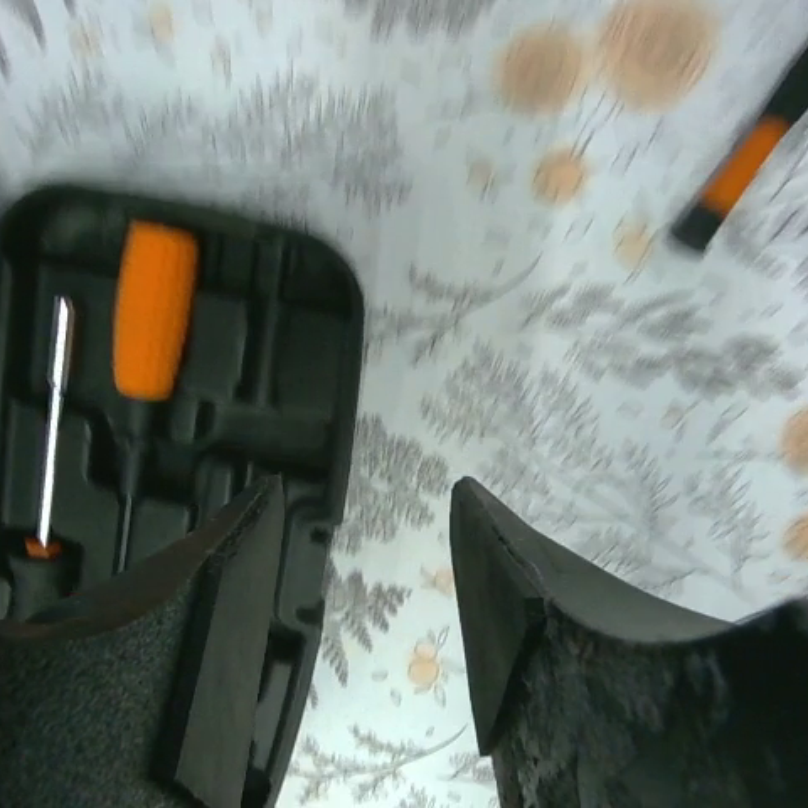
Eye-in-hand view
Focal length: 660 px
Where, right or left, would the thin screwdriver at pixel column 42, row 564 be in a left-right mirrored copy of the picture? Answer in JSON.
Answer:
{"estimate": "right"}
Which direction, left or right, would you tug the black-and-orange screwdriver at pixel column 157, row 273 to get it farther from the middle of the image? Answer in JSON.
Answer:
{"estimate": "left"}
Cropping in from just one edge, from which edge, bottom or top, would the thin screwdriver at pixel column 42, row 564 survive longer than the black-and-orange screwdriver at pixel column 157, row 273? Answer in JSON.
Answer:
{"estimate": "top"}
